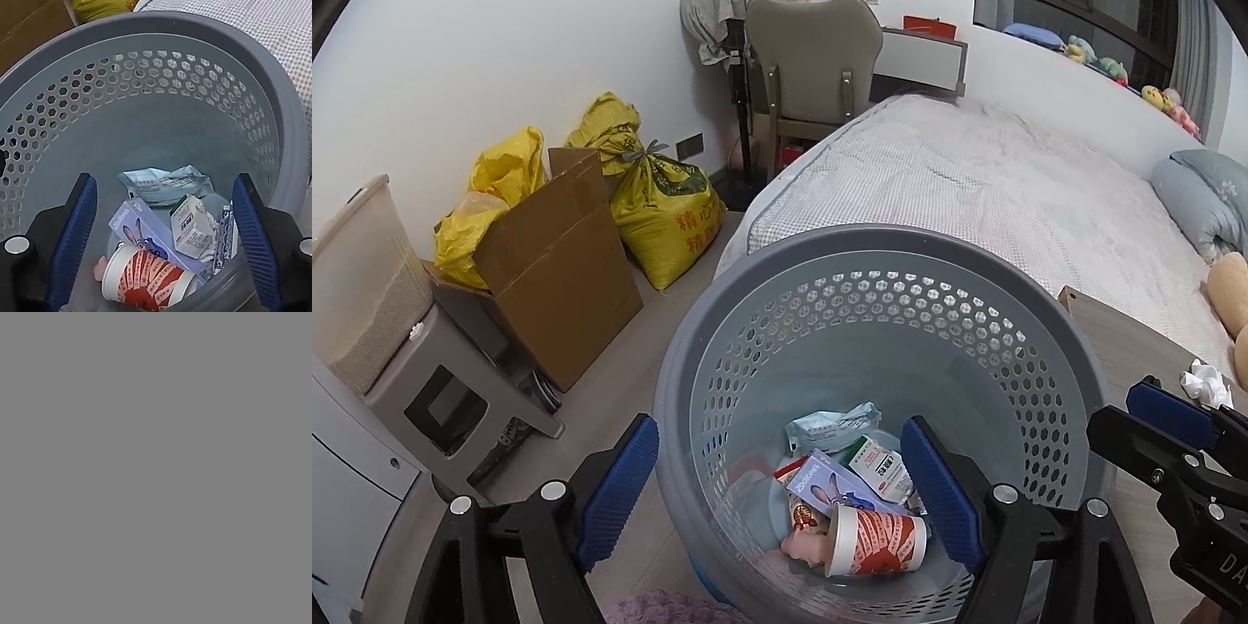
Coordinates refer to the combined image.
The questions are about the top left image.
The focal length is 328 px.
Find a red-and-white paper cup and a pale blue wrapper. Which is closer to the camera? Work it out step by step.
Red-and-white paper cup: at (147, 280), depth ≈ 28.5 cm
Pale blue wrapper: at (163, 179), depth ≈ 39.7 cm
Comparison: 28.5 < 39.7
Answer: red-and-white paper cup
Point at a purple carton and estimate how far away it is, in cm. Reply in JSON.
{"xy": [141, 230], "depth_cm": 35.5}
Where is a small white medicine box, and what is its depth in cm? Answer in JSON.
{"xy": [192, 224], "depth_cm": 33.8}
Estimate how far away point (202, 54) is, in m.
0.27
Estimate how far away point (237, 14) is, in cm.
45.8
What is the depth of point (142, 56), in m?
0.30
